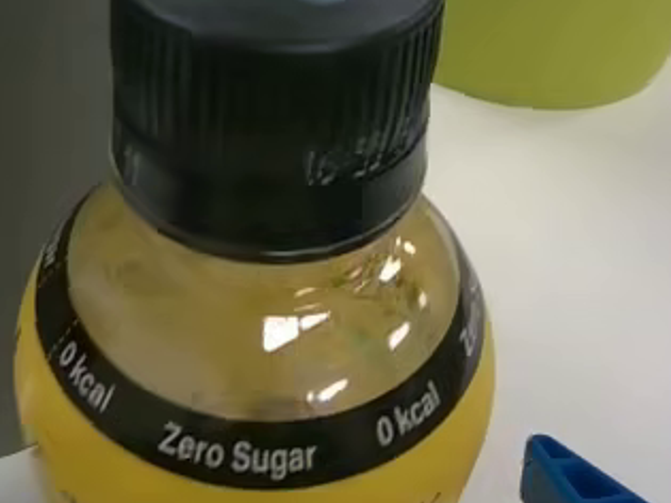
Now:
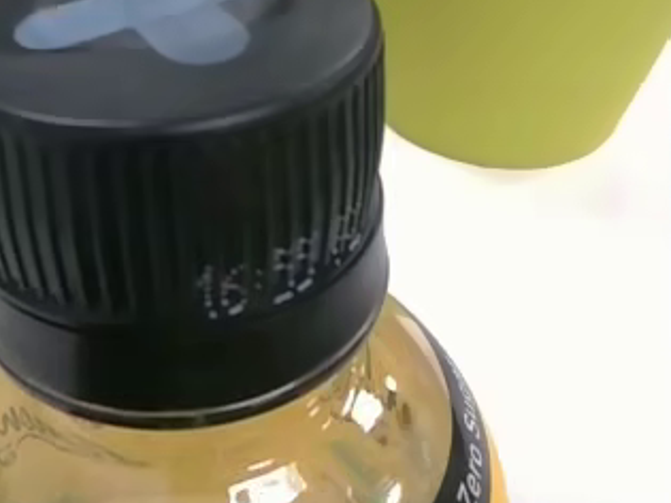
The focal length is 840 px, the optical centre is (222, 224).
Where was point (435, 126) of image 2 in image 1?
[451, 64]
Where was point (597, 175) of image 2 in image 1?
[633, 122]
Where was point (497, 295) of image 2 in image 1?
[521, 247]
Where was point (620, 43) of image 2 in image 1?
out of view
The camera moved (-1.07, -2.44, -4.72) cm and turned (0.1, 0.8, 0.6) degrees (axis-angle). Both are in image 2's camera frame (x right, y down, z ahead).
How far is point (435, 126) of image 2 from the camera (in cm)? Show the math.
Same point in image 1: (451, 64)
Lens distortion: small
With the camera's turn undone = (451, 64) rotated by (-0.1, -0.8, -0.6) degrees = (437, 64)
Shift in y = 64 − 126 = -62 px
Pixels from centre = 64 − 224 = -160 px
Depth = (focal length × move down − pixels from centre × move ahead) / shift = (840 × (-2.44) − (-160) × (-4.72)) / (-62) = (-2049.6 − 755.2) / (-62) = -2804.8 / (-62) = 45.2 cm
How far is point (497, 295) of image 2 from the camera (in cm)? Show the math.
Same point in image 1: (521, 247)
Lens distortion: small
With the camera's turn undone = (521, 247) rotated by (-0.1, -0.8, -0.6) degrees = (508, 245)
Shift in y = 245 − 295 = -50 px
Pixels from centre = 245 − 224 = 21 px
Depth = (focal length × move down − pixels from centre × move ahead) / shift = (840 × (-2.44) − 21 × (-4.72)) / (-50) = (-2049.6 − (-99.12)) / (-50) = -1950.48 / (-50) = 39.0 cm
